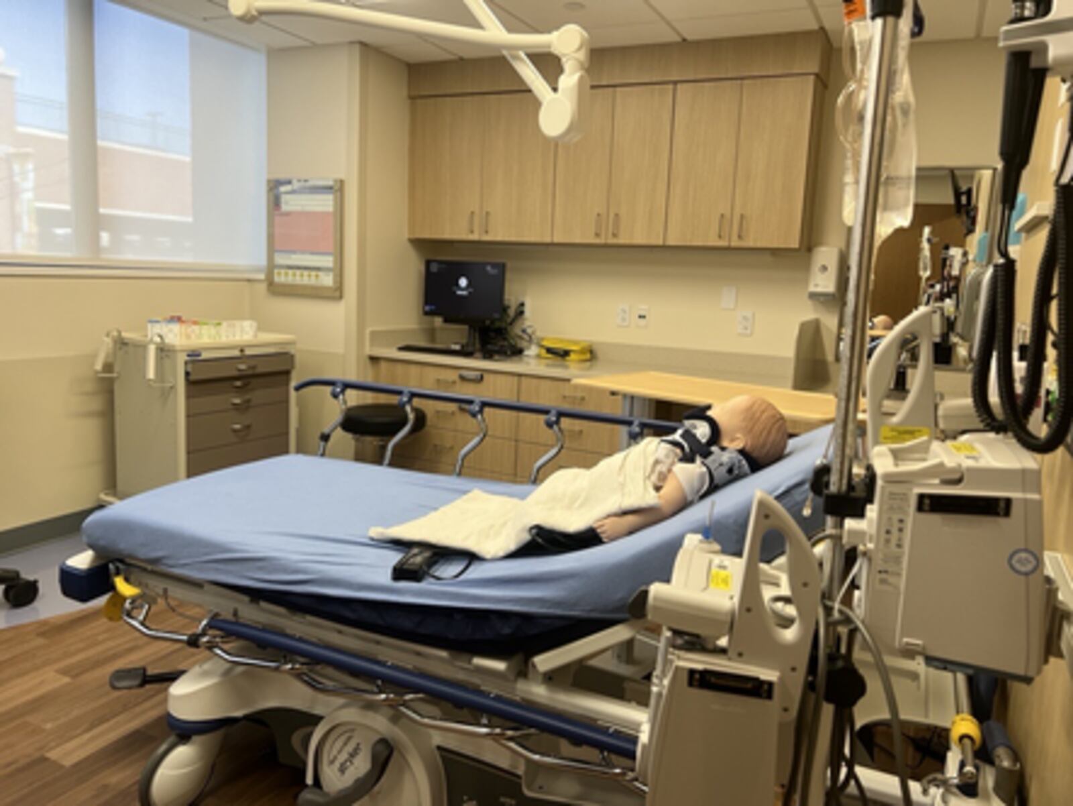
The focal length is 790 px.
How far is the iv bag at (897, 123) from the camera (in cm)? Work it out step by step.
Edges: (868, 13), (876, 242)
Actual size ≈ 32.1 cm
Size in pixels = √((876 - 868)² + (242 - 13)²) = 229 px
Depth = focal length × actual size / size in pixels = 790 × 32.1 / 229 = 110.7 cm
